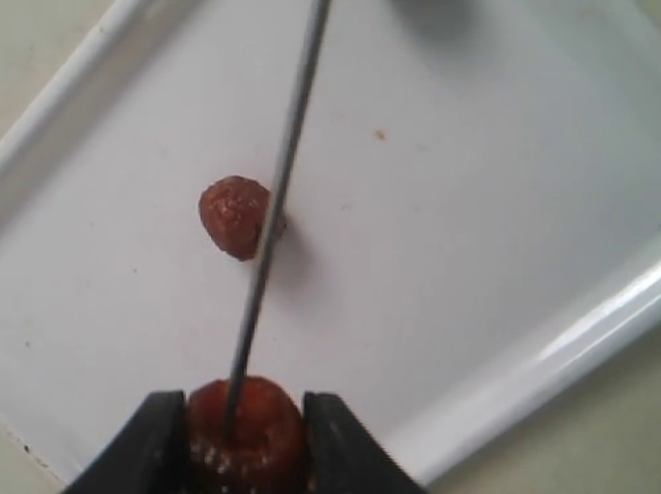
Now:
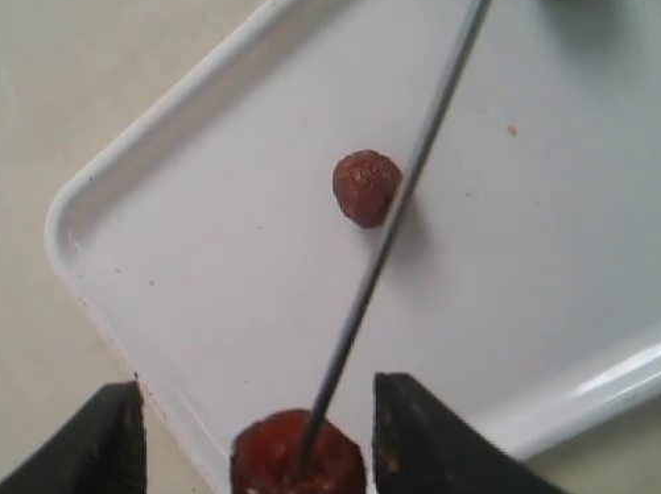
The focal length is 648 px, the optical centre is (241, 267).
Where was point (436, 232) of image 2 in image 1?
[319, 250]
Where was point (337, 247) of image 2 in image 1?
[219, 279]
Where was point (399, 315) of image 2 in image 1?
[296, 342]
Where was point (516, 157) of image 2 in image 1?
[387, 160]
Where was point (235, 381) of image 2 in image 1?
hidden
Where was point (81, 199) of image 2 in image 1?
out of view
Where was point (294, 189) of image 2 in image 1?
[164, 224]
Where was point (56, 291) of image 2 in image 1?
out of view
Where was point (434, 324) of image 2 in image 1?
[334, 346]
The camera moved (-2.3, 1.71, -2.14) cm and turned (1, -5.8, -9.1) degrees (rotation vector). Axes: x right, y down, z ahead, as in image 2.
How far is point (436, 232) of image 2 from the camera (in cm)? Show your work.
In image 1: (319, 250)
Lens distortion: small
Without the rotation = (319, 250) rotated by (-1, 5.8, 9.1) degrees = (387, 279)
Parallax in x = 387 - 436 = -49 px
Pixels from centre = 387 - 241 = 146 px
Depth = (focal length × move right - pixels from centre × move ahead) / parallax = (648 × (-2.3) - 146 × (-2.14)) / (-49) = (-1490.4 - (-312.44)) / (-49) = -1177.96 / (-49) = 24.0 cm
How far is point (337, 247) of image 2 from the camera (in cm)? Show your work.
In image 1: (219, 279)
Lens distortion: small
Without the rotation = (219, 279) rotated by (-1, 5.8, 9.1) degrees = (282, 292)
Parallax in x = 282 - 337 = -55 px
Pixels from centre = 282 - 241 = 41 px
Depth = (focal length × move right - pixels from centre × move ahead) / parallax = (648 × (-2.3) - 41 × (-2.14)) / (-55) = (-1490.4 - (-87.74)) / (-55) = -1402.66 / (-55) = 25.5 cm
